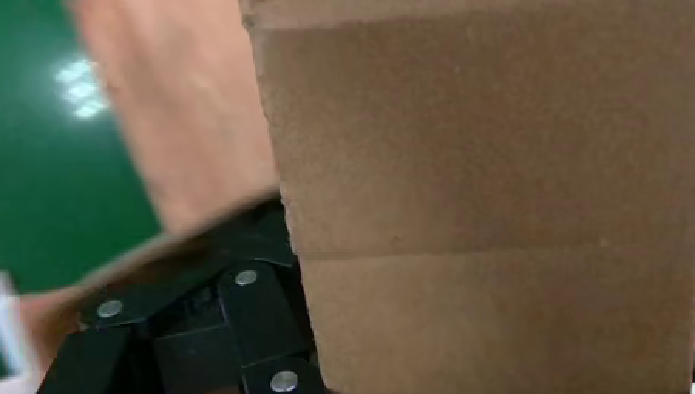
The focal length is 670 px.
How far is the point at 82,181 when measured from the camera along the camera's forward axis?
0.658 m

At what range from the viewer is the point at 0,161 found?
0.683m

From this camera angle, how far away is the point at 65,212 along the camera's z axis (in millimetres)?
667

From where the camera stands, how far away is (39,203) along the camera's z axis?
672 mm

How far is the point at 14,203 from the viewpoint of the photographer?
0.679 m

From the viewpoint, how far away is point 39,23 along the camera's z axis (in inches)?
25.45

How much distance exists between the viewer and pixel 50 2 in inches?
25.17

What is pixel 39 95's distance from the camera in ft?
2.153

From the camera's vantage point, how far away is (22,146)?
0.673 meters
